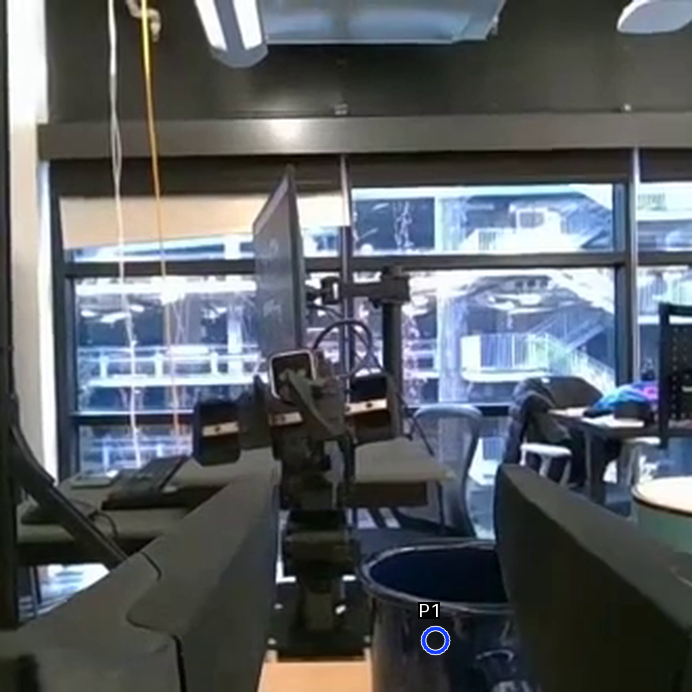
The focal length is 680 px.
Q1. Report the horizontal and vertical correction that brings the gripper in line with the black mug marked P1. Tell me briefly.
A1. Move the gripper 3.1 centimeters right and 13.3 centimeters down.

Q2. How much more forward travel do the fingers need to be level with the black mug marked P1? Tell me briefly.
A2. Close to 11.4 centimeters.

